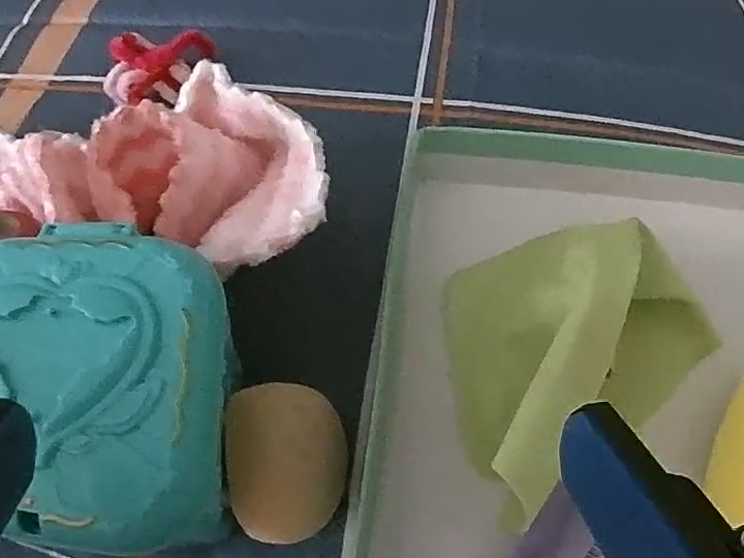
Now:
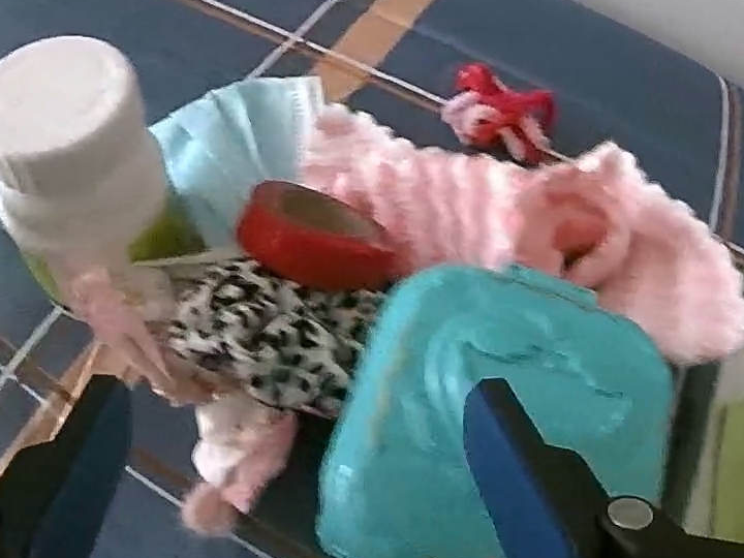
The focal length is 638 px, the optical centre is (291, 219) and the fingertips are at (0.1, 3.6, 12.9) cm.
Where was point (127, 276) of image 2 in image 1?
out of view
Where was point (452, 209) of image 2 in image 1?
[63, 185]
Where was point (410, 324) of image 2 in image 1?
out of view
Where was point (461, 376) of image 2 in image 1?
out of view
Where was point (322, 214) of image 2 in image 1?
out of view
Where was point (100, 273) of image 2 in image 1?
out of view
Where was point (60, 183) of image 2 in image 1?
out of view
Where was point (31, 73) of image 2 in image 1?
out of view
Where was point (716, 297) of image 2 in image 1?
[299, 179]
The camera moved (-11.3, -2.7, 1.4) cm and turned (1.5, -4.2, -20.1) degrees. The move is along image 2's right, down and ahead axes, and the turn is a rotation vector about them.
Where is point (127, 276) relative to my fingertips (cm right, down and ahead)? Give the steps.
Same point in image 1: out of view, so can't triangulate
Estimated depth ≈ 18.9 cm
Right of the camera = (x − centre x) × depth / focal length = (127 − 291) × 18.9 / 638 = -4.9 cm
Down from the camera = (y − centre y) × depth / focal length = (276 − 219) × 18.9 / 638 = 1.7 cm
Offset = (right, down, depth) − fingertips = (-4.9, 1.7, 18.9) − (0.1, 3.6, 12.9) = (-5.0, -1.9, 6.0) cm
Between the fingers? no
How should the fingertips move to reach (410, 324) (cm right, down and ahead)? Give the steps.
Same point in image 1: out of view, so can't triangulate
Estimated depth ≈ 14.6 cm
Right of the camera = (x − centre x) × depth / focal length = (410 − 291) × 14.6 / 638 = 2.7 cm
Down from the camera = (y − centre y) × depth / focal length = (324 − 219) × 14.6 / 638 = 2.4 cm
Offset = (right, down, depth) − fingertips = (2.7, 2.4, 14.6) − (0.1, 3.6, 12.9) = (2.6, -1.2, 1.7) cm
Between the fingers? no
